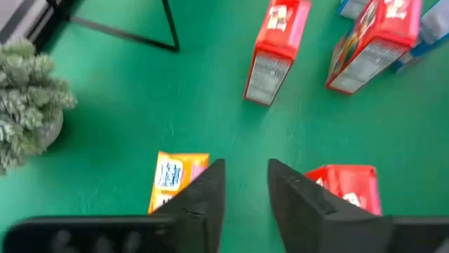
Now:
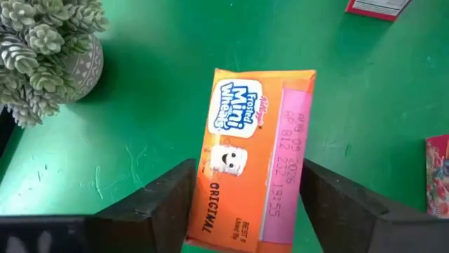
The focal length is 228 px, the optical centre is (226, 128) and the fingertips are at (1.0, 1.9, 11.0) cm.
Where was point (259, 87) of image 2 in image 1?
[181, 165]
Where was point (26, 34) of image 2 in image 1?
[17, 116]
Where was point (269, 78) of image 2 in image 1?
[186, 159]
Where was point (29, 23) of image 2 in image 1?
[22, 109]
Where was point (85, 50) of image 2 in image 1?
[57, 121]
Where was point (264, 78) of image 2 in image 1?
[183, 159]
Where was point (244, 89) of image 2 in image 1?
[174, 166]
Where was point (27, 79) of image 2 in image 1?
[9, 144]
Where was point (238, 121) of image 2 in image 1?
[171, 183]
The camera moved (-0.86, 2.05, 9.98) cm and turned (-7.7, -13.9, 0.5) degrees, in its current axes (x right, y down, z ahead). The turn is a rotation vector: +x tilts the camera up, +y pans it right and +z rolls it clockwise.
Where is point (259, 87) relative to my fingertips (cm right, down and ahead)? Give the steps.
In image 1: (181, 165)
Lens distortion: small
Without the rotation = (181, 165) rotated by (7.7, 13.9, -0.5) degrees = (237, 134)
Disparity in y = 134 - 87 = 47 px
Pixels from centre = 134 - 128 = 6 px
Depth = (focal length * move down - pixels from centre * move ahead) / disparity = (228 * 2.05 - 6 * 9.98) / 47 = (467.4 - 59.88) / 47 = 407.52 / 47 = 8.7 cm
Right of the camera = (x - centre x) * depth / focal length = (259 - 226) * 8.7 / 228 = 1.3 cm
Down from the camera = (y - centre y) * depth / focal length = (87 - 128) * 8.7 / 228 = -1.6 cm
From the fingertips = (right, down, depth) - fingertips = (1.3, -1.6, 8.7) - (1.0, 1.9, 11.0) = (0.3, -3.5, -2.3) cm
Between the fingers? no
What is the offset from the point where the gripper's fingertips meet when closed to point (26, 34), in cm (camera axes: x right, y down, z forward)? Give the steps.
In image 1: (17, 116)
Lens distortion: small
Without the rotation = (17, 116) rotated by (7.7, 13.9, -0.5) degrees = (99, 91)
Disparity in x = 99 - 26 = 73 px
Pixels from centre = 99 - 226 = -127 px
Depth = (focal length * move right - pixels from centre * move ahead) / disparity = (228 * (-0.86) - (-127) * 9.98) / 73 = (-196.08 - (-1267.46)) / 73 = 1071.38 / 73 = 14.7 cm
Right of the camera ≈ -13.1 cm
Down from the camera ≈ -6.1 cm
From the fingertips = (right, down, depth) - fingertips = (-13.1, -6.1, 14.7) - (1.0, 1.9, 11.0) = (-14.1, -8.0, 3.7) cm
Between the fingers? no
